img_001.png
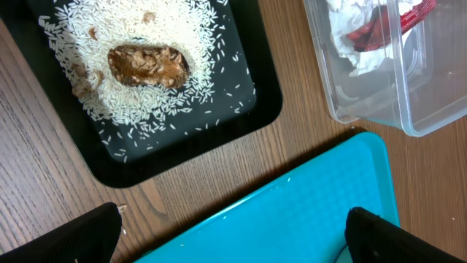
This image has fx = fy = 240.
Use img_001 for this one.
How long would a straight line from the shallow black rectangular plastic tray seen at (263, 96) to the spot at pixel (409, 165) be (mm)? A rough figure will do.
306 mm
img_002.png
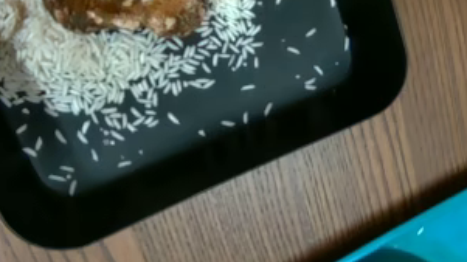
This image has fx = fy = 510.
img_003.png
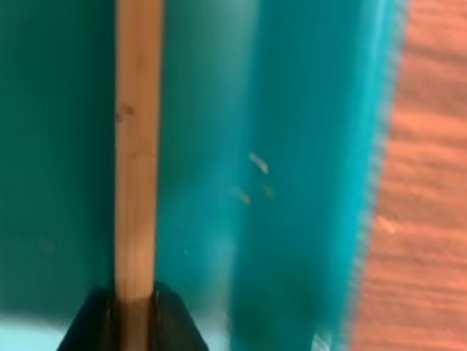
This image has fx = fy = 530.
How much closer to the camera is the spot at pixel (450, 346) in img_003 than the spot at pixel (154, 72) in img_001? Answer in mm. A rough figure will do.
92 mm
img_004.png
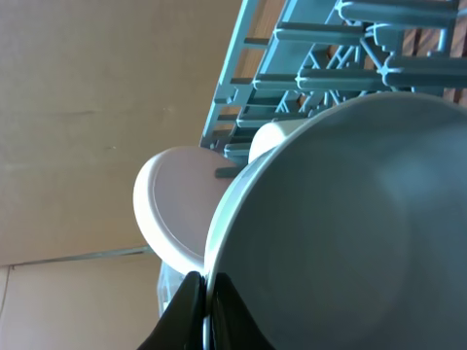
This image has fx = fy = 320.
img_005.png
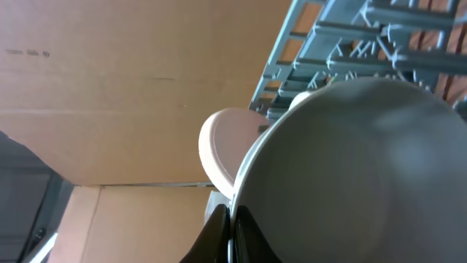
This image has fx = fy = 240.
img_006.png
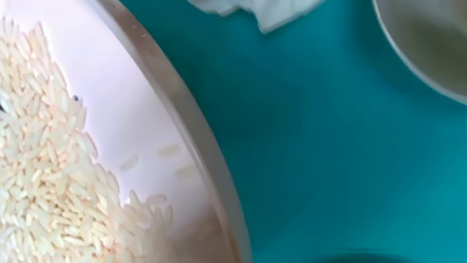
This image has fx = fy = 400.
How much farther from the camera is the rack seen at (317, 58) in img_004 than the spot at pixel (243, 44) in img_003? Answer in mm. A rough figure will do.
238 mm
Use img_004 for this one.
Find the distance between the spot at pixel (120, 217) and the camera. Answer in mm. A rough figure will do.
934 mm
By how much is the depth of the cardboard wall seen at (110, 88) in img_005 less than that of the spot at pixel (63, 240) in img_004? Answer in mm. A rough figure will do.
378 mm
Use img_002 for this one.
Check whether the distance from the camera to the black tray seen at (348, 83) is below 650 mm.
yes
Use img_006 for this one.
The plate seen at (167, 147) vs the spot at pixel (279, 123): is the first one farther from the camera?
no
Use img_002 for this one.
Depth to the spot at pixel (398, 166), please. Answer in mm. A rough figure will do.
287 mm
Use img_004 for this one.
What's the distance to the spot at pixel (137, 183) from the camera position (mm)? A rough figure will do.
363 mm
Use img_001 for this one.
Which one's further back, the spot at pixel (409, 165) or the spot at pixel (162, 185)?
the spot at pixel (409, 165)
